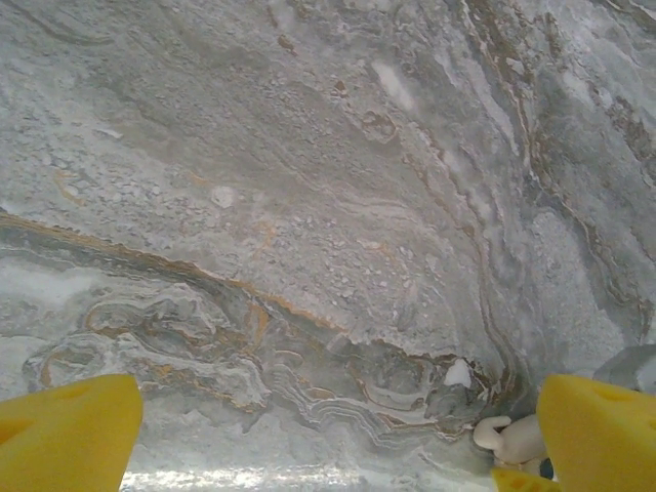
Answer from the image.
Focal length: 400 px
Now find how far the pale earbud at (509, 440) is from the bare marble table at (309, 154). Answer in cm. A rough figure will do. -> Roughly 22 cm.
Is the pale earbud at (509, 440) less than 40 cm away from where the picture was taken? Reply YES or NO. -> YES.
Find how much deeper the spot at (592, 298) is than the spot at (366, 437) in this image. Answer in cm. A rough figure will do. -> Roughly 8 cm.
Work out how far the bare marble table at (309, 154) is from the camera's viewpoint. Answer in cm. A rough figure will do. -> Roughly 21 cm.
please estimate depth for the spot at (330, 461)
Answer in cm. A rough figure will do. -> Roughly 22 cm.
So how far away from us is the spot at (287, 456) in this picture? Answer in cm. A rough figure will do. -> Roughly 21 cm.
